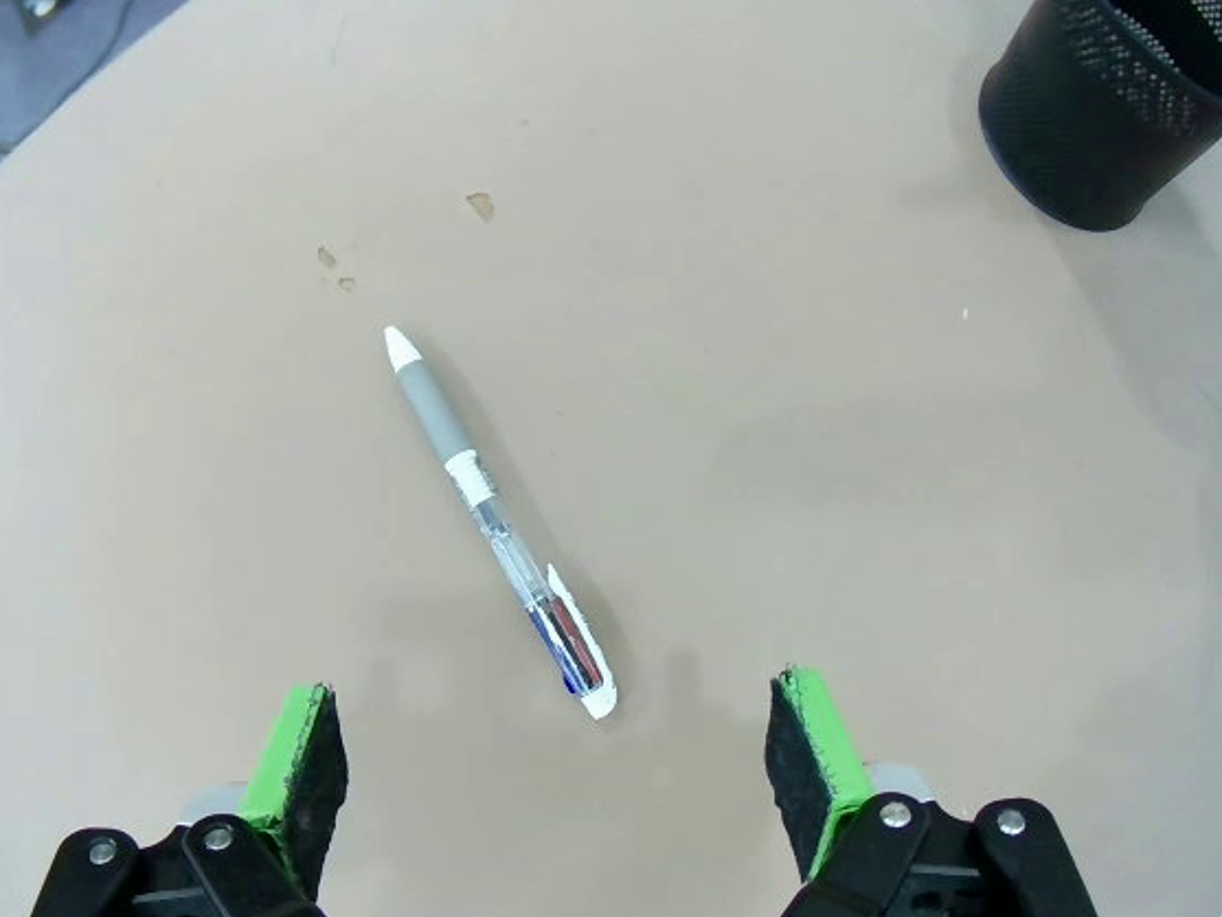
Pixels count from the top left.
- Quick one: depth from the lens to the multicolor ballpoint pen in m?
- 0.234 m
